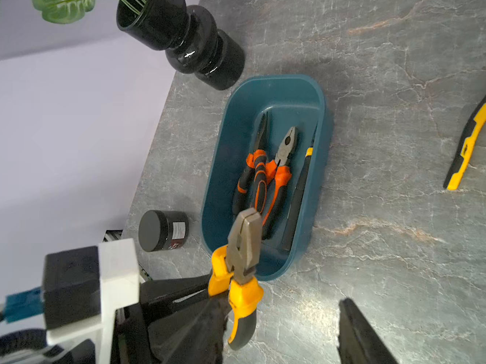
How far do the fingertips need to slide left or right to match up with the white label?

18.2 centimeters to the left.

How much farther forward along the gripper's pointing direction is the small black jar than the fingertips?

27.7 centimeters along the approach axis.

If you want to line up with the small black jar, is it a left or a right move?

Left!

